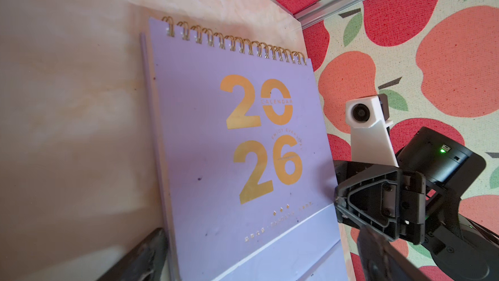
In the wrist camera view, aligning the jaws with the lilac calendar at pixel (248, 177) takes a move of seven millimetres left and six millimetres up.
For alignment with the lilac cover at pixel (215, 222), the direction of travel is left.
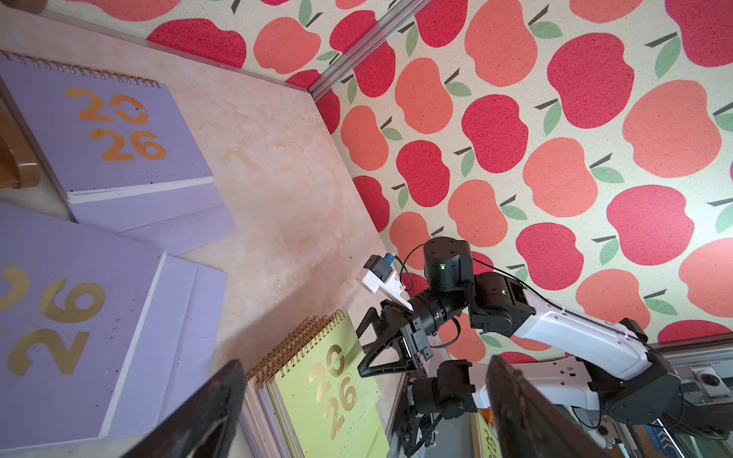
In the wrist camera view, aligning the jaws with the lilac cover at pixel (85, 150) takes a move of two hundred seventy-three millimetres left and thirty-five millimetres up.
